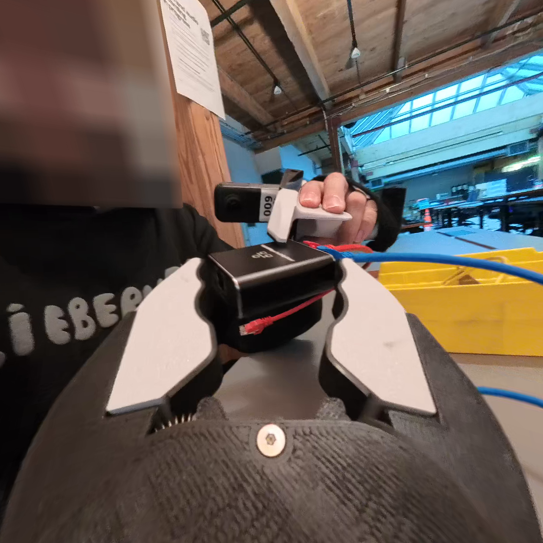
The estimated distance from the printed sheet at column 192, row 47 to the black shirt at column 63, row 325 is one thousand one hundred twenty-three millimetres.
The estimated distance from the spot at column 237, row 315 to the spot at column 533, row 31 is six thousand two hundred two millimetres.
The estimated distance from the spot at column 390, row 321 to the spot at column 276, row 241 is ninety millimetres.
